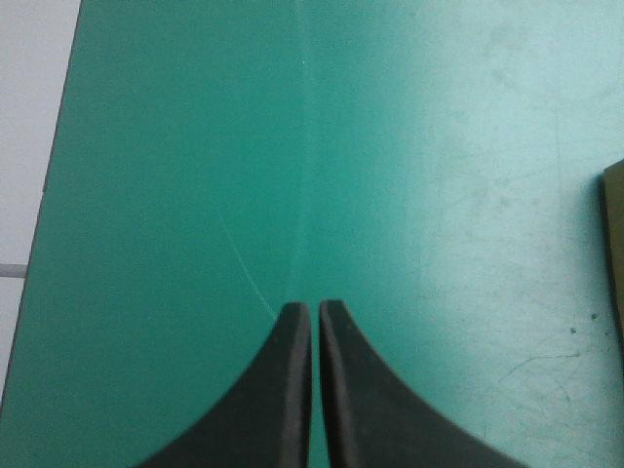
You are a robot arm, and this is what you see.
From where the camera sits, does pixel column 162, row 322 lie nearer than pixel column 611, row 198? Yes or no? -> no
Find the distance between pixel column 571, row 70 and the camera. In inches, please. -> about 11.6 inches
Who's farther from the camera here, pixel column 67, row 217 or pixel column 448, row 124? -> pixel column 67, row 217
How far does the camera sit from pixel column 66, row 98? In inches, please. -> about 14.7 inches
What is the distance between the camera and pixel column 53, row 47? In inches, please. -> about 15.3 inches
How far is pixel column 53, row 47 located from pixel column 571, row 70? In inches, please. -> about 14.9 inches
